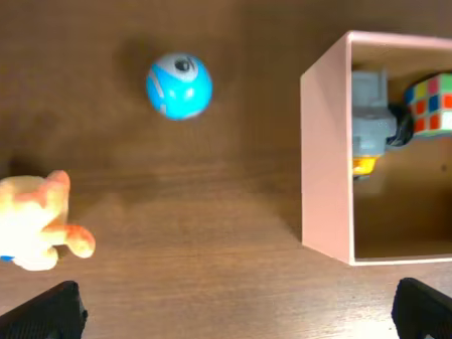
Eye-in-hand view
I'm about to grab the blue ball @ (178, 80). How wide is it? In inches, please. About 2.3 inches across.
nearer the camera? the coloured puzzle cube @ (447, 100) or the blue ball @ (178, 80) Going with the blue ball.
